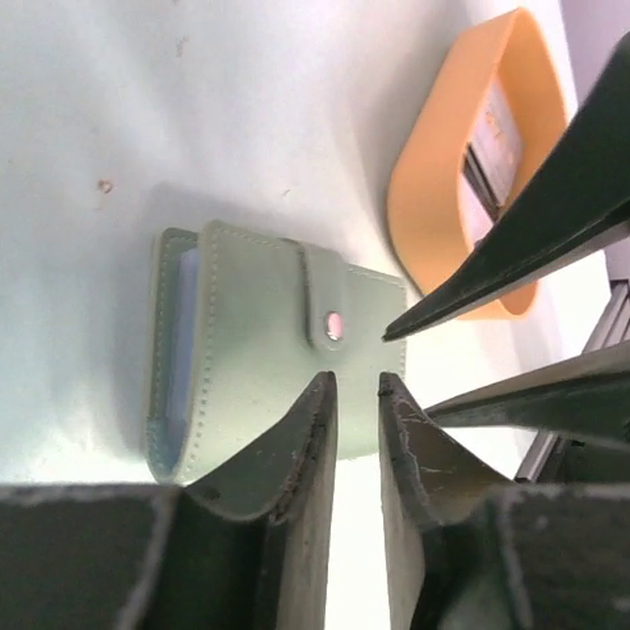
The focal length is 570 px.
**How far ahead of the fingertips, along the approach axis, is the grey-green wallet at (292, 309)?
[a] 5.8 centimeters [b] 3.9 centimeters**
b

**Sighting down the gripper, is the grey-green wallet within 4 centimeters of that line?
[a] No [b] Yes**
b

